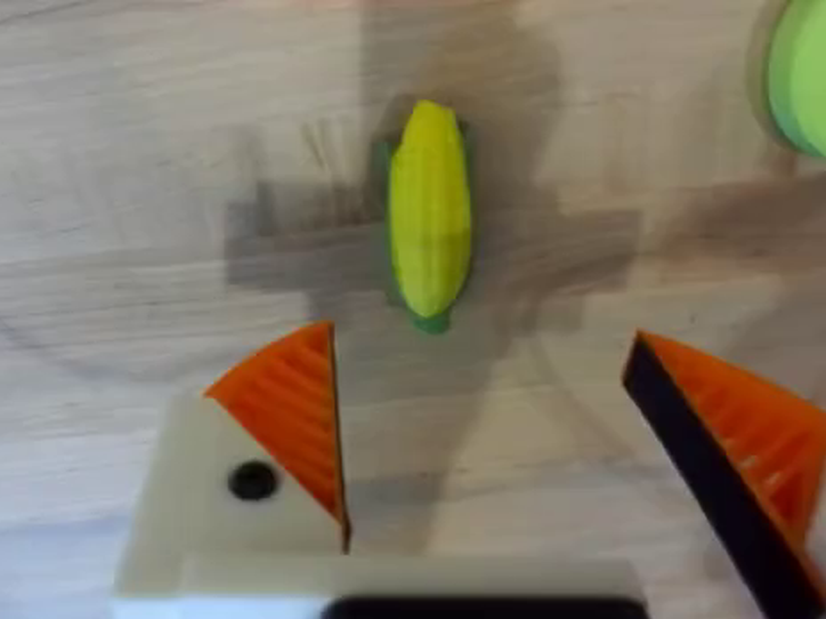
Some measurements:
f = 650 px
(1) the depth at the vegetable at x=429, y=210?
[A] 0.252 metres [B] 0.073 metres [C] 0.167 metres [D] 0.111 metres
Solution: [A] 0.252 metres
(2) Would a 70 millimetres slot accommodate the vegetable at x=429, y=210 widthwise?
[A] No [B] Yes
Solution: [B] Yes
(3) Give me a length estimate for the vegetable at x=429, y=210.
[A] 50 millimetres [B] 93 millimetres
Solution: [B] 93 millimetres
